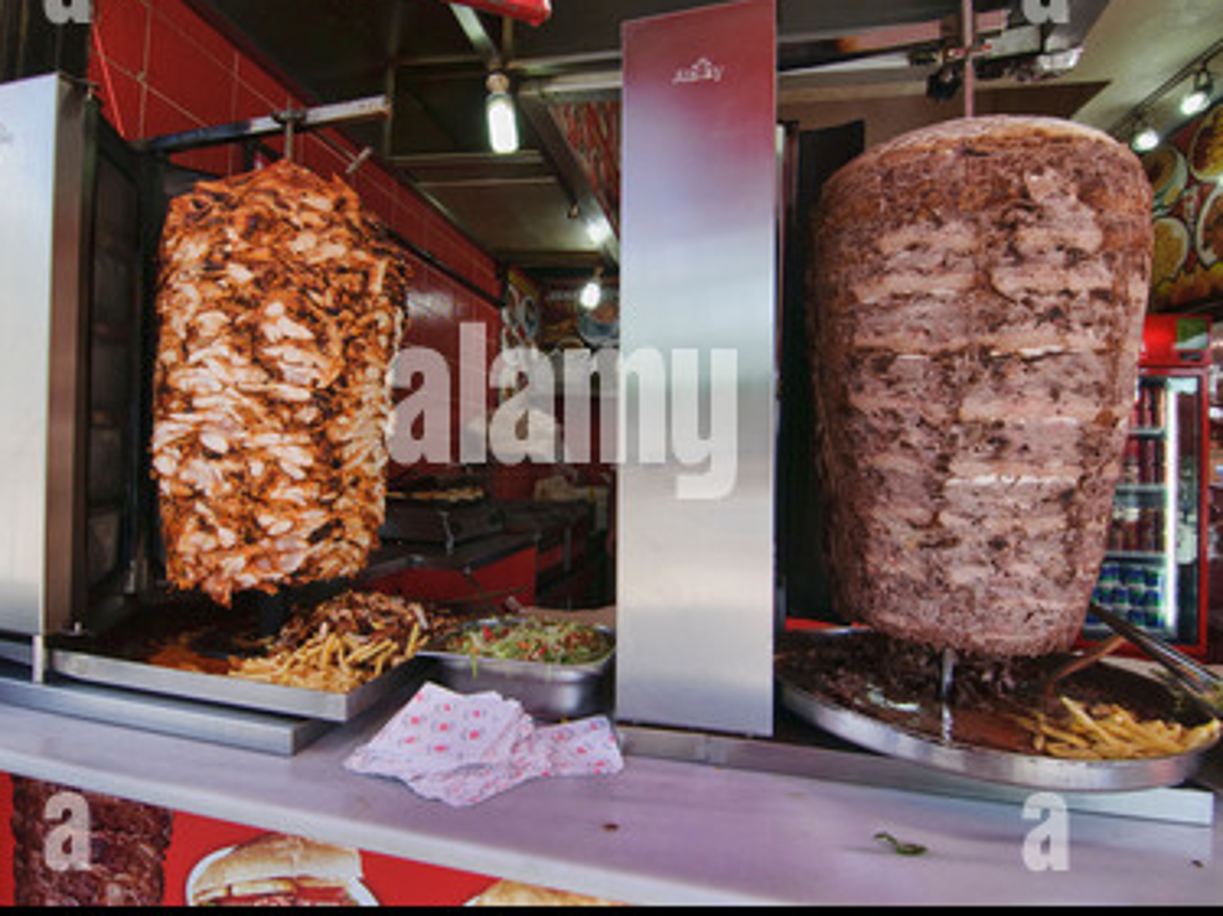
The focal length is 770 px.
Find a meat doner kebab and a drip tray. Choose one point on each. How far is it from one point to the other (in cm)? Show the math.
Meat doner kebab: at (976, 386), depth ≈ 90.8 cm
Drip tray: at (128, 705), depth ≈ 105.7 cm
Difference across the image ≈ 116.7 cm
Depth difference = 105.7 − 90.8 = 14.9 cm
Distance = √(difference across the image² + depth difference²) = √(116.7² + 14.9²) = 117.6 cm
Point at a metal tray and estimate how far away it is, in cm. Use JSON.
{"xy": [999, 757], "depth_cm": 84.8}
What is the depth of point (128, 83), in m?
1.458
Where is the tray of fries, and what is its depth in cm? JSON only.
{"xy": [1009, 725], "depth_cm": 93.3}
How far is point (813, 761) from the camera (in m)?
0.945
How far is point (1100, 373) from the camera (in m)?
0.894
